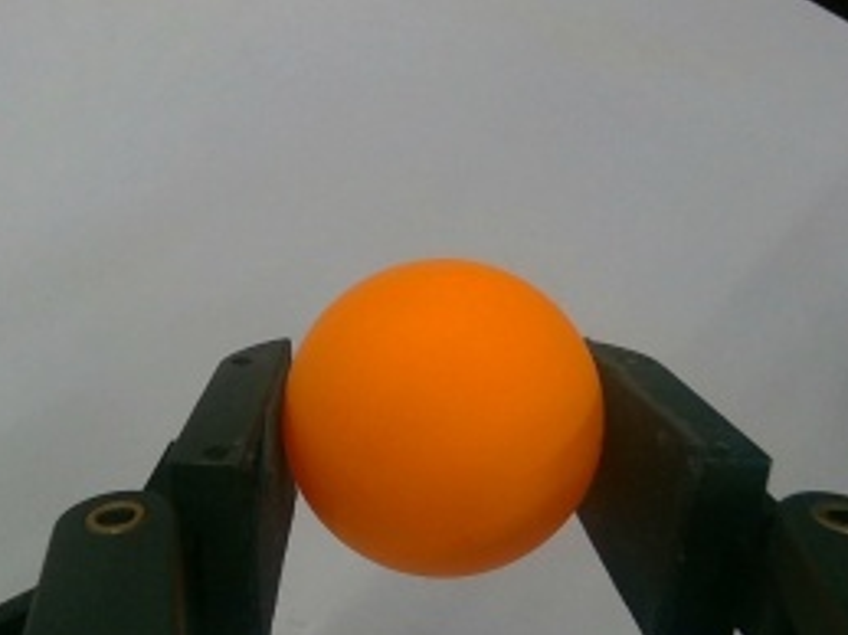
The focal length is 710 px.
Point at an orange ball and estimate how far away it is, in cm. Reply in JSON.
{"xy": [443, 384], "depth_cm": 8.2}
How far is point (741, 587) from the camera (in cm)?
7.6
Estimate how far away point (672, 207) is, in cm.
26.8
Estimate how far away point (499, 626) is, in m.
0.181
